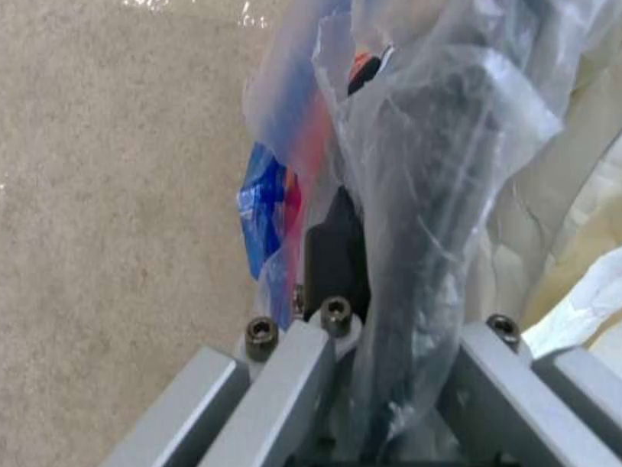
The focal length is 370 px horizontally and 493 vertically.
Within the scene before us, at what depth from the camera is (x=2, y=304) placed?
350 mm

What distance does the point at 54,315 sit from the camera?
14.02 inches

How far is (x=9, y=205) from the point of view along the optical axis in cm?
35.9

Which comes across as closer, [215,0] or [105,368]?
[105,368]

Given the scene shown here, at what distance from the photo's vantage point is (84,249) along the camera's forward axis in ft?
1.200

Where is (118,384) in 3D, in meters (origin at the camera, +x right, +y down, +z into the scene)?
(-0.182, 0.108, 0.359)

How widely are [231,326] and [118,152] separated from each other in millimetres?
175

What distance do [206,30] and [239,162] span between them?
0.381 ft

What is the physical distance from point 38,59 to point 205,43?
0.540ft

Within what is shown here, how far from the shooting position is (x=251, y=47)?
0.411m

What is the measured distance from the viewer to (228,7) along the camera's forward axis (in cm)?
41.1

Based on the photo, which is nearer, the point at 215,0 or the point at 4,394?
the point at 4,394

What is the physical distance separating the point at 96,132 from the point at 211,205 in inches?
4.98

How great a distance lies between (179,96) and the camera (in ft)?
1.291

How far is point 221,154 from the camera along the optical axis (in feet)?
1.296

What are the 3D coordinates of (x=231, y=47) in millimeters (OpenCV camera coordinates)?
(-88, -154, 407)
